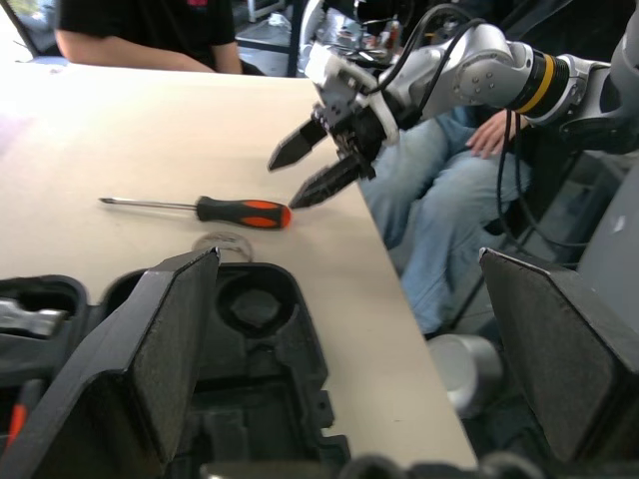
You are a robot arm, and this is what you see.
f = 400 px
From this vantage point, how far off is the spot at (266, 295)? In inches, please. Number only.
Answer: 12.0
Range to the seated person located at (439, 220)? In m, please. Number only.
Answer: 0.898
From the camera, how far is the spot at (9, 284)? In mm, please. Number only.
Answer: 268
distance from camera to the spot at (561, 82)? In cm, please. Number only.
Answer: 36.1
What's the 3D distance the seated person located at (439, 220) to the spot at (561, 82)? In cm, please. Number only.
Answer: 54.8
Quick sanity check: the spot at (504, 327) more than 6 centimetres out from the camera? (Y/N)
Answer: Y
